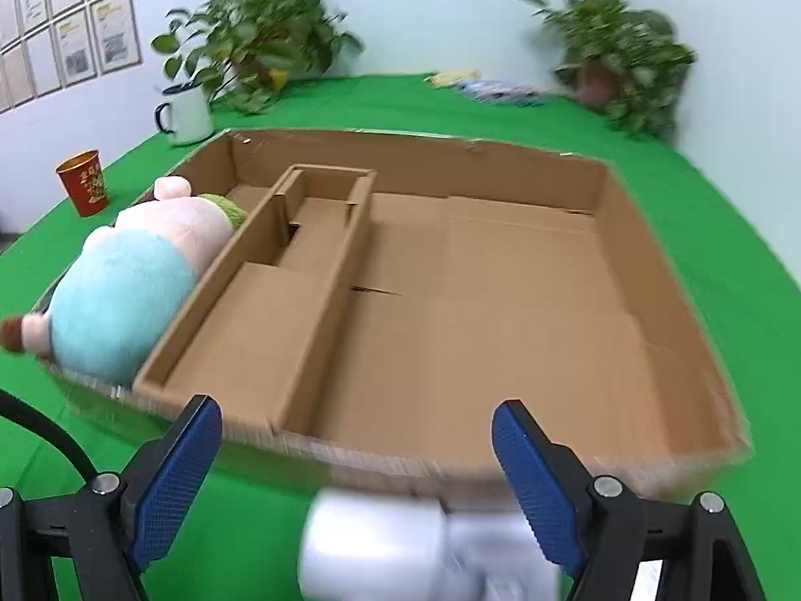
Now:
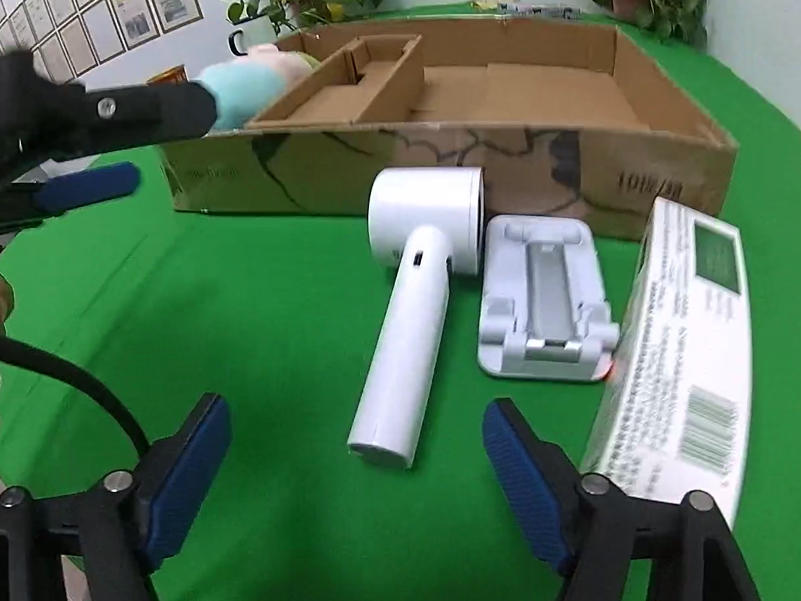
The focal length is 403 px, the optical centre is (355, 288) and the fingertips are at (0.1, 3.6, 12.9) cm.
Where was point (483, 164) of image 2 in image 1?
[443, 492]
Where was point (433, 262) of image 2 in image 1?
out of view
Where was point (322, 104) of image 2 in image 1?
[240, 304]
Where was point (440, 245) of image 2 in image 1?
out of view
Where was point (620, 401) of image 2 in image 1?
out of view
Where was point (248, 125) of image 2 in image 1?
[137, 387]
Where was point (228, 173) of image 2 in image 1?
[122, 422]
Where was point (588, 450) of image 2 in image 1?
out of view
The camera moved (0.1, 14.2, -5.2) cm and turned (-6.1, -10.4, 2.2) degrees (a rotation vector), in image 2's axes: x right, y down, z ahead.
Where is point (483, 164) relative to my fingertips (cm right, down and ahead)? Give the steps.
In image 1: (443, 492)
Lens distortion: too large to triangulate
Estimated depth ~ 21.3 cm
Right of the camera ~ 7.2 cm
Down from the camera ~ -7.0 cm
From the fingertips = (right, down, depth) - fingertips = (7.2, -7.0, 21.3) - (0.1, 3.6, 12.9) = (7.1, -10.6, 8.4) cm
Would the fingertips close on that exact spot? no
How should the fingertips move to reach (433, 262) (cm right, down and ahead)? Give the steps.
In image 1: out of view, so can't triangulate
Estimated depth ~ 18.4 cm
Right of the camera = (x - centre x) * depth / focal length = (433 - 355) * 18.4 / 403 = 3.6 cm
Down from the camera = (y - centre y) * depth / focal length = (262 - 288) * 18.4 / 403 = -1.2 cm
From the fingertips = (right, down, depth) - fingertips = (3.6, -1.2, 18.4) - (0.1, 3.6, 12.9) = (3.5, -4.8, 5.5) cm
Would the fingertips close on that exact spot? no
